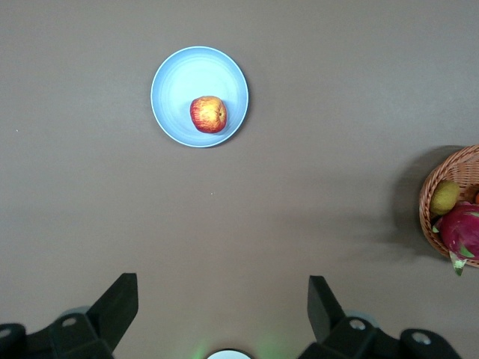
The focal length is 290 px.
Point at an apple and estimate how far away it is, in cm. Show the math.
Pixel: (208, 115)
Endpoints: (190, 114), (226, 114)
Size in the image = 226 − 190 = 36 px
Real size ≈ 6.8 cm
Depth = focal length × real size / size in the image = 290 × 6.8 / 36 = 54.8 cm
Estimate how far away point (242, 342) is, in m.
0.699
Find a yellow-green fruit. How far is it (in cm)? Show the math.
Pixel: (446, 194)
Endpoints: (437, 213), (452, 182)
Size in the image = √((452 − 437)² + (213 − 182)²) = 34 px
Real size ≈ 6.8 cm
Depth = focal length × real size / size in the image = 290 × 6.8 / 34 = 58.0 cm
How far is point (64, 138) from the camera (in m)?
0.636
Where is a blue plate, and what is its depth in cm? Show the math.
Pixel: (197, 71)
Endpoints: (199, 46), (199, 146)
Size in the image = 146 − 46 = 100 px
Real size ≈ 20.0 cm
Depth = focal length × real size / size in the image = 290 × 20.0 / 100 = 58.0 cm
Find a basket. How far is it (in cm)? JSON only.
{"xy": [459, 168], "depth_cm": 58.0}
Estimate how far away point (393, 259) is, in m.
0.650
